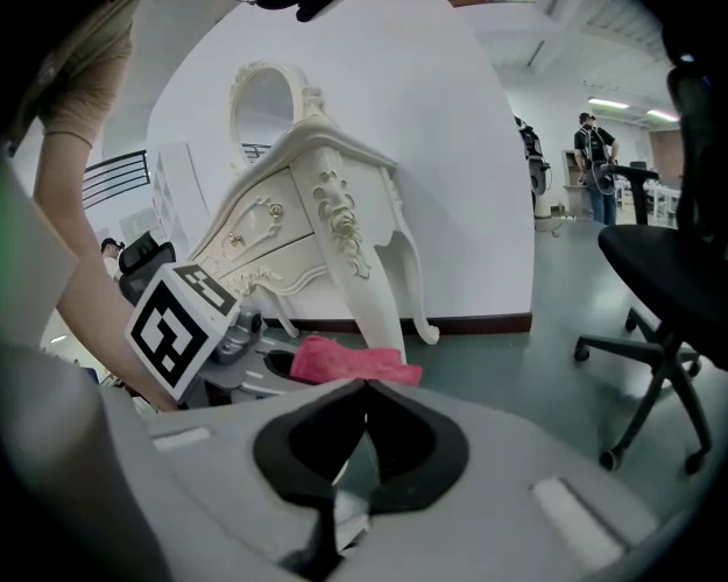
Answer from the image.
nearer of the point at (435, 307) and the point at (525, 238) ... point at (525, 238)
straight-line distance the point at (479, 248) to the point at (396, 141) (cm) ... 48.5
Distance (the point at (407, 236), the point at (435, 307)) (cm) ... 37.1
viewer distance to the point at (407, 236) (cm) ... 55.1
depth at the point at (396, 141) (cm) ... 49.6
